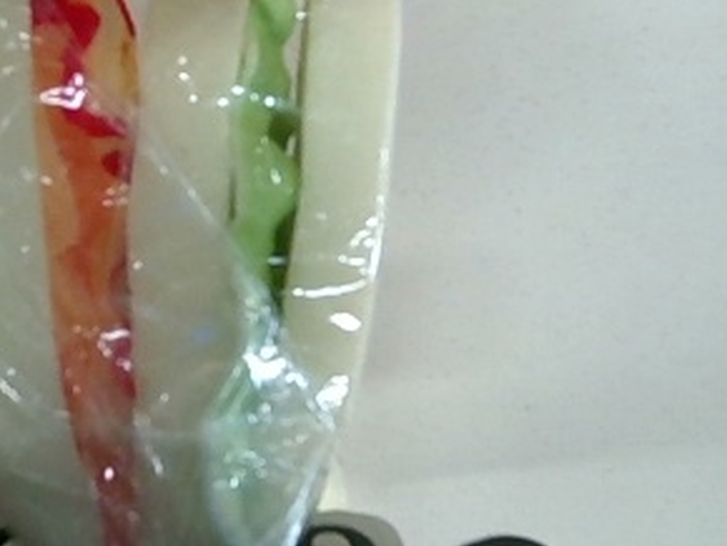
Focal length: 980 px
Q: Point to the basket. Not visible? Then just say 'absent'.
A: absent
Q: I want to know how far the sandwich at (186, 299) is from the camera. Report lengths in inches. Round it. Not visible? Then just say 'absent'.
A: Depth: 5 in.
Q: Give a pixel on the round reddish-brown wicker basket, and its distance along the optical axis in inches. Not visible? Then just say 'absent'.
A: absent
